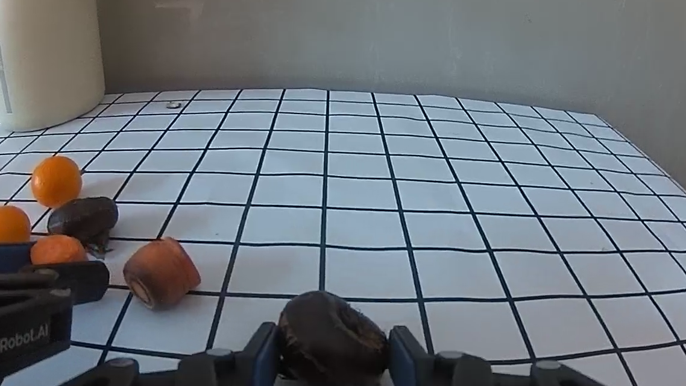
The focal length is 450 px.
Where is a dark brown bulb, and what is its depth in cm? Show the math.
Location: (333, 342)
Edges: (278, 319), (383, 373)
Apparent size = √((383 - 278)² + (373 - 319)²) = 118 px
Physical size ≈ 3.6 cm
Distance = focal length × physical size / apparent size = 450 × 3.6 / 118 = 13.7 cm
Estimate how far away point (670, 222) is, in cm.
28.8
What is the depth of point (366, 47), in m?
0.47
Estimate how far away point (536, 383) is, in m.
0.08
